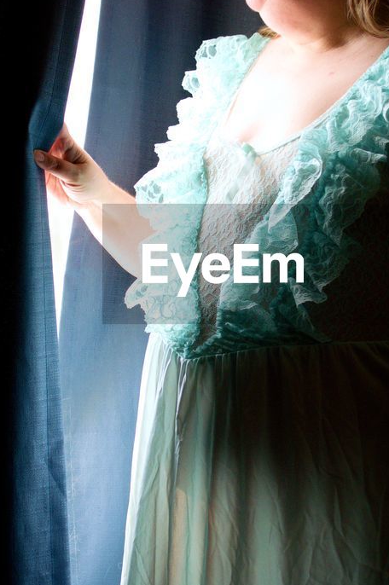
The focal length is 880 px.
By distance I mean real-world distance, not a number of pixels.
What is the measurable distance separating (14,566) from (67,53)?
0.57 metres

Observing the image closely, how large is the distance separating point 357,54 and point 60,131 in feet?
1.17

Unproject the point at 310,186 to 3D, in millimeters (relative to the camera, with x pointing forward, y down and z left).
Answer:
(890, -108, -118)

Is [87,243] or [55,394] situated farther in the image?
[87,243]

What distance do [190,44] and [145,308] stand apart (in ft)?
1.47

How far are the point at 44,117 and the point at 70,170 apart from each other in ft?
0.29

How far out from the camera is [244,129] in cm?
105

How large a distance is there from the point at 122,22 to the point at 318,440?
2.14ft

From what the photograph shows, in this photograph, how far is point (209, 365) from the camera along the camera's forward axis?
963 millimetres

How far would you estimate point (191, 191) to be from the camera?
3.34ft

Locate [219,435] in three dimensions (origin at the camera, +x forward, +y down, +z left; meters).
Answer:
(0.95, 0.15, -0.03)

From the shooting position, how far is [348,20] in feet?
3.37

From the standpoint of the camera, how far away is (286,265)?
0.90 meters

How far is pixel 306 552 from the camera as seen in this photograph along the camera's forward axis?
2.93ft

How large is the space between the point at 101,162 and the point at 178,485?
0.46 metres

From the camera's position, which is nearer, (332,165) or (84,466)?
(332,165)

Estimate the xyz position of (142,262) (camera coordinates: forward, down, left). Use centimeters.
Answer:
(110, -4, 7)

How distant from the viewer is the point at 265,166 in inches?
37.6

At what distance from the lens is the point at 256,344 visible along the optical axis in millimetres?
933

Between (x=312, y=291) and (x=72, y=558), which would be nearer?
(x=312, y=291)

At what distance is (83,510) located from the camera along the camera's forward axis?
3.84ft
